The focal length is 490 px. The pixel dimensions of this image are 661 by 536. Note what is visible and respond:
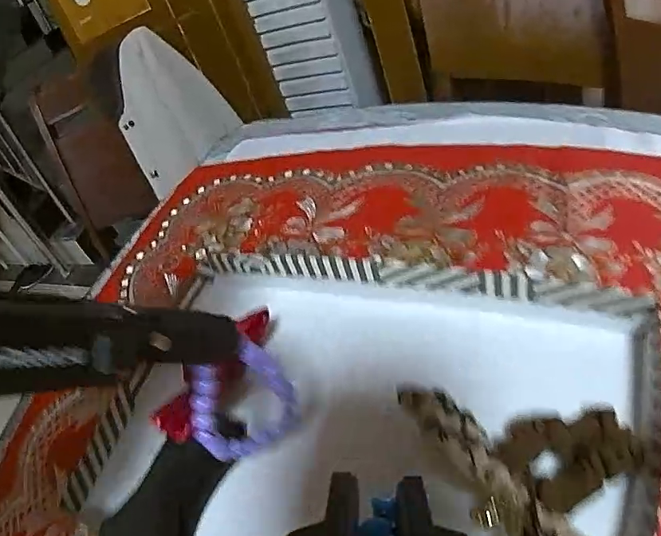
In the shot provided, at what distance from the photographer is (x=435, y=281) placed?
0.305 metres

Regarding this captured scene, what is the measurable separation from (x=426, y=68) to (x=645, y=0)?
1.643ft

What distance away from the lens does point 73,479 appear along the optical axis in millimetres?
267

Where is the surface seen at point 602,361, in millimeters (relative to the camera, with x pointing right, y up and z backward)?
(160, -50, -251)

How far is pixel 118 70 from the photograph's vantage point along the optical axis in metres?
0.876

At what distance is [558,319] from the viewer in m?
0.279

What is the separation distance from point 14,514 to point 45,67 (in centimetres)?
347.6

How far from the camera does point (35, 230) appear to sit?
207.1cm

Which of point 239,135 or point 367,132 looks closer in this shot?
point 367,132

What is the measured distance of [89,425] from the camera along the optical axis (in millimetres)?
347

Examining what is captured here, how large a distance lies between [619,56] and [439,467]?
0.745m

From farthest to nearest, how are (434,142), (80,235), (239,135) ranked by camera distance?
(80,235) > (239,135) > (434,142)

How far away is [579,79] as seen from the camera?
2.580 ft

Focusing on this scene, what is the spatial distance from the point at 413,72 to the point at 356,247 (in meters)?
0.765

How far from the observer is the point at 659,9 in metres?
0.617

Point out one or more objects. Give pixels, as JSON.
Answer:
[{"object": "purple beaded bracelet", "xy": [263, 408]}, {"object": "gold-brown chain necklace", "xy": [550, 456]}]

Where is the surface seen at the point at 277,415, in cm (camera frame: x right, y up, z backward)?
(-3.4, -9.2, -29.5)

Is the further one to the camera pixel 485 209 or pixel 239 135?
pixel 239 135
